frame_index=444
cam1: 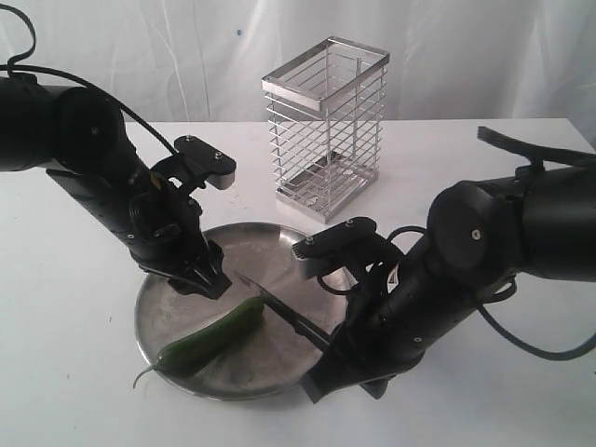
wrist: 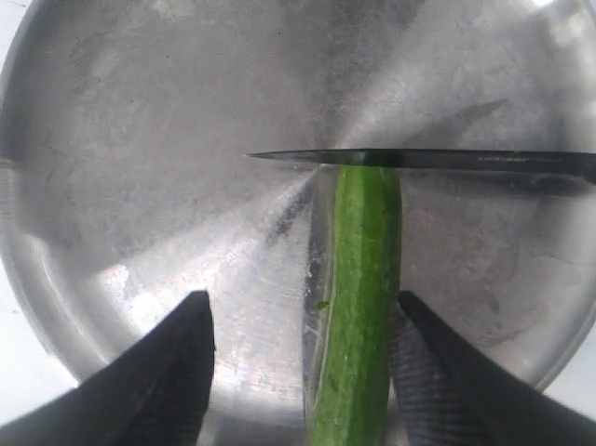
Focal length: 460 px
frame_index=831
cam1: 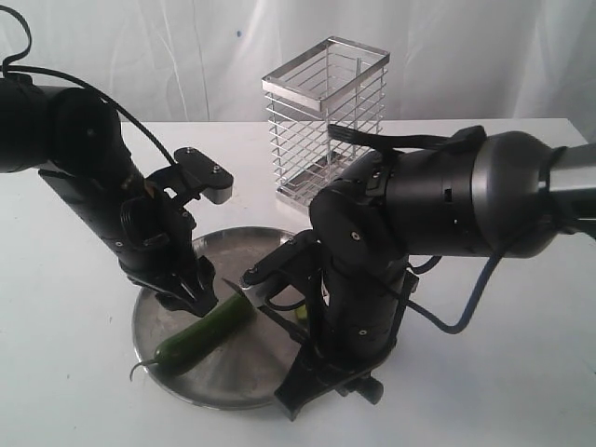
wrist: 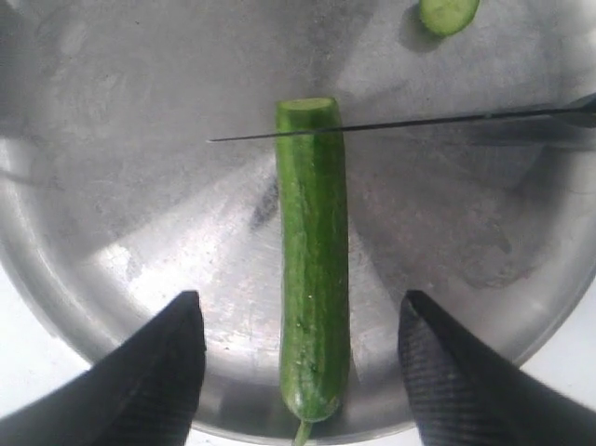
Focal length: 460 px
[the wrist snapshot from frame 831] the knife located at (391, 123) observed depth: 19.5 centimetres
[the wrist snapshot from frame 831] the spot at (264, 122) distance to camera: 19.2 centimetres
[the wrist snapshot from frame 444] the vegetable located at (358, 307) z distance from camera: 15.9 centimetres
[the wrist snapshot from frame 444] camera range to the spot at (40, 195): 19.7 centimetres
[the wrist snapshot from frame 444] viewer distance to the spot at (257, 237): 20.2 centimetres
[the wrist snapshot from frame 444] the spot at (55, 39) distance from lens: 19.6 centimetres
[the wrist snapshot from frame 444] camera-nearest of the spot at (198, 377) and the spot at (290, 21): the spot at (198, 377)
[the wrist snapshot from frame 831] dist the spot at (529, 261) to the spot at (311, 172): 10.9 centimetres
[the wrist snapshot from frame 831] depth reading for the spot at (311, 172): 16.2 centimetres
